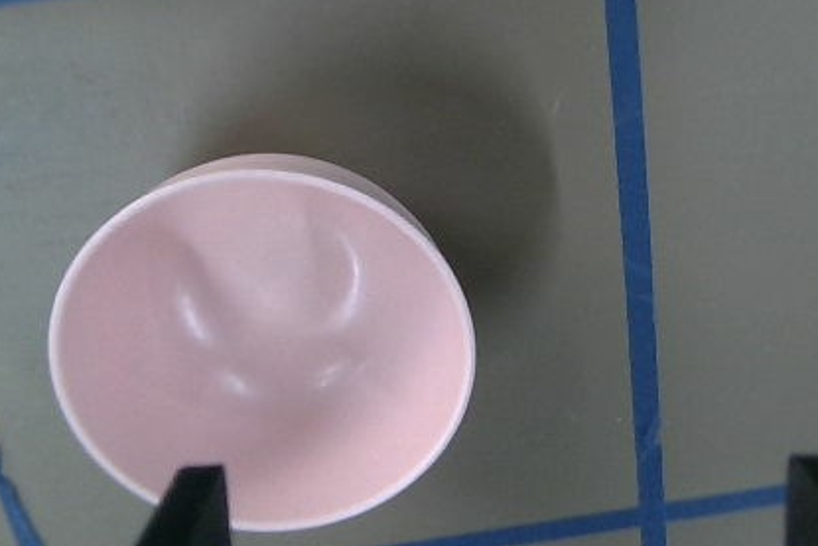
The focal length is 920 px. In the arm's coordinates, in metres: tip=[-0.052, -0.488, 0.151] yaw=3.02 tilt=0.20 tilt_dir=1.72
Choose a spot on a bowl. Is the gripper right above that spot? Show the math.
Bowl: at (265, 322)
Where the gripper would land: (446, 193)
Offset right in the picture ≈ -0.064 m
Offset up in the picture ≈ -0.046 m
Picture right, in the arm's axes = (cos(yaw), sin(yaw)) = (cos(3.02), sin(3.02)) = (-0.993, 0.121)
Picture up, in the arm's axes = (-sin(yaw), cos(yaw)) = (-0.121, -0.993)
Move = offset right * picture right + offset up * picture up = -0.064 * (-0.993, 0.121) + (-0.046) * (-0.121, -0.993) = (0.069, 0.038) m
Goal = tip + move = (-0.052, -0.488) + (0.069, 0.038) = (0.017, -0.450) m
Length of the move = sqrt(0.069^2 + 0.038^2) = 0.079 m
Lined up (within 0.02 m)? 0.079 >= 0.02, so no
